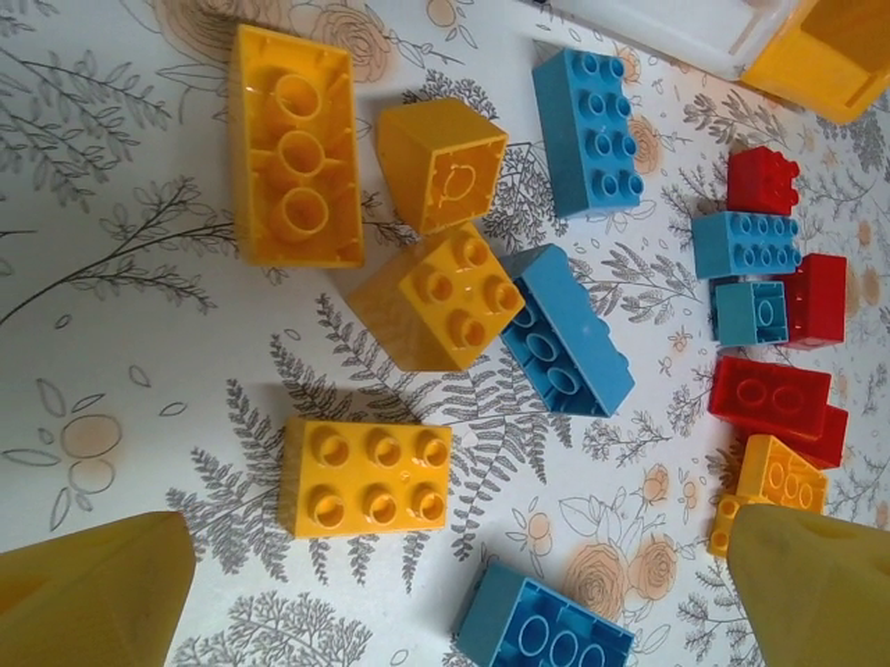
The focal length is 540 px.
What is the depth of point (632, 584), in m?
0.24
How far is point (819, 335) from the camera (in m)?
0.29
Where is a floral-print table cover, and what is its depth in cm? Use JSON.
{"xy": [159, 357], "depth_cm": 14.6}
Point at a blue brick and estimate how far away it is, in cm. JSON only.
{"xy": [518, 621], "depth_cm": 18.1}
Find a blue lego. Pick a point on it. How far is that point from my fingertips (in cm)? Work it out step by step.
Where the fingertips would meet: at (460, 532), depth ≈ 9.4 cm
Blue lego: at (581, 104), depth ≈ 21.1 cm
Forward = object depth − fingertip depth = 21.1 − 9.4 = 11.7 cm
Right of the fingertips ≈ 5.0 cm
Down from the fingertips ≈ -12.4 cm
Straight-line distance = √(forward² + right² + down²) = √(11.7² + 5.0² + (-12.4)²) = 17.8 cm
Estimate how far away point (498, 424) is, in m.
0.20
